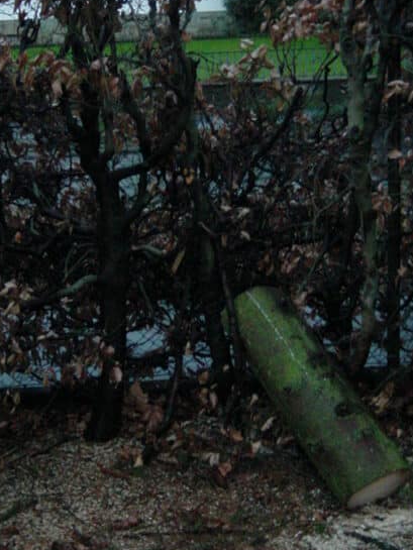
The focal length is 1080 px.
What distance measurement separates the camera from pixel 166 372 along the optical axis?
592 centimetres

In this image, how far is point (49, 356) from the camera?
17.8 feet

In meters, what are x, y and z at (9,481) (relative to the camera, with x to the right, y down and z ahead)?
(-0.98, 1.03, 5.37)

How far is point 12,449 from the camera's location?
5.59 m

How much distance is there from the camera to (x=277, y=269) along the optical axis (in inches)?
223

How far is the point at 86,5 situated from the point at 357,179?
5.01ft

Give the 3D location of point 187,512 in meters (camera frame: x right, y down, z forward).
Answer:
(-0.09, 1.11, 5.06)

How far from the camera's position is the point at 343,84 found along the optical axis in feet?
18.1

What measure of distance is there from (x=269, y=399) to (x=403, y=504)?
3.02 ft

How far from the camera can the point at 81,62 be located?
4943mm

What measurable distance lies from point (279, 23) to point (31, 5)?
1.18 meters

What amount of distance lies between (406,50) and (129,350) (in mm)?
2075

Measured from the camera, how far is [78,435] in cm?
574

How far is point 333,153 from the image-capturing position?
549 cm

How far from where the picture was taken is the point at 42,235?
5.46 metres

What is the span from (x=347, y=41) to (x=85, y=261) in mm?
1698

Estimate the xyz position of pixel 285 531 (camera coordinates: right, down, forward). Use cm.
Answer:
(35, 114, 477)

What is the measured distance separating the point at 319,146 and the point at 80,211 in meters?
1.27
